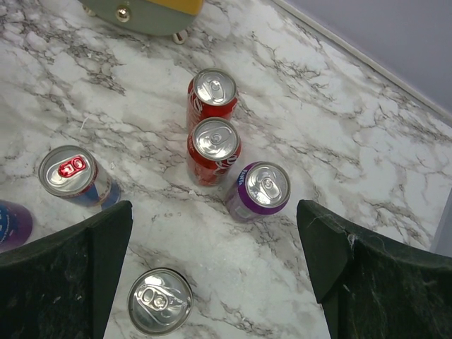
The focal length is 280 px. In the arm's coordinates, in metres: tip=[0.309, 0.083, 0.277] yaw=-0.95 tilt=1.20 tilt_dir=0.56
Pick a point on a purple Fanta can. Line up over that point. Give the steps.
Purple Fanta can: pixel (16, 222)
Spot straight below the gripper: (190, 239)
Offset right in the picture ~ -0.208 m
Offset up in the picture ~ 0.016 m
Picture right, in the arm's axes = (cos(yaw), sin(yaw)) = (cos(-0.95), sin(-0.95)) = (0.582, -0.813)
Picture up, in the arm's axes = (-sin(yaw), cos(yaw)) = (0.813, 0.582)
Move = offset right * picture right + offset up * picture up = -0.208 * (0.582, -0.813) + 0.016 * (0.813, 0.582) = (-0.108, 0.178) m
Target = tip + move = (0.309, 0.083) + (-0.108, 0.178) = (0.201, 0.261) m
Distance to move = sqrt((-0.108)**2 + 0.178**2) = 0.208 m
Lined up before the move (within 0.02 m)? 0.208 >= 0.02, so no
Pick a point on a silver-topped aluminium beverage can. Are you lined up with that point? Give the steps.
Silver-topped aluminium beverage can: pixel (160, 296)
Spot straight below the gripper: (190, 239)
Offset right in the picture ~ -0.030 m
Offset up in the picture ~ -0.058 m
Picture right, in the arm's axes = (cos(yaw), sin(yaw)) = (cos(-0.95), sin(-0.95)) = (0.582, -0.813)
Picture up, in the arm's axes = (-sin(yaw), cos(yaw)) = (0.813, 0.582)
Move = offset right * picture right + offset up * picture up = -0.030 * (0.582, -0.813) + (-0.058) * (0.813, 0.582) = (-0.065, -0.009) m
Target = tip + move = (0.309, 0.083) + (-0.065, -0.009) = (0.244, 0.074) m
Distance to move = sqrt((-0.065)**2 + (-0.009)**2) = 0.066 m
Lined up (within 0.02 m)? 0.066 >= 0.02, so no
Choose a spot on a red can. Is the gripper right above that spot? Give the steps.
Red can: pixel (214, 144)
Spot straight below the gripper: (190, 239)
Offset right in the picture ~ 0.018 m
Offset up in the picture ~ 0.098 m
Picture right, in the arm's axes = (cos(yaw), sin(yaw)) = (cos(-0.95), sin(-0.95)) = (0.582, -0.813)
Picture up, in the arm's axes = (-sin(yaw), cos(yaw)) = (0.813, 0.582)
Move = offset right * picture right + offset up * picture up = 0.018 * (0.582, -0.813) + 0.098 * (0.813, 0.582) = (0.090, 0.042) m
Target = tip + move = (0.309, 0.083) + (0.090, 0.042) = (0.399, 0.125) m
Distance to move = sqrt(0.090**2 + 0.042**2) = 0.099 m
Lined up (within 0.02 m)? 0.099 >= 0.02, so no
